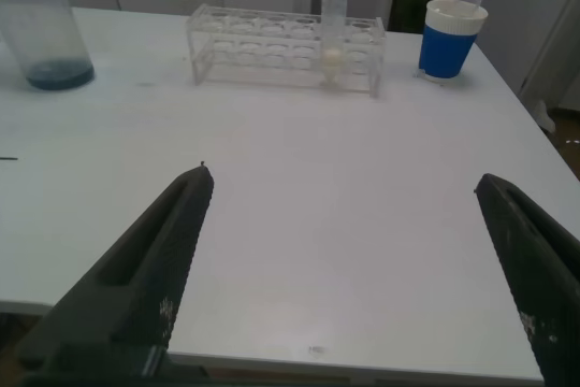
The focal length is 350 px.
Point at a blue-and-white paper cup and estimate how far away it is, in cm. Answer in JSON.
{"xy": [454, 22], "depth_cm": 42.9}
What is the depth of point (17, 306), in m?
0.231
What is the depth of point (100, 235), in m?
0.271
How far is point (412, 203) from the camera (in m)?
0.315
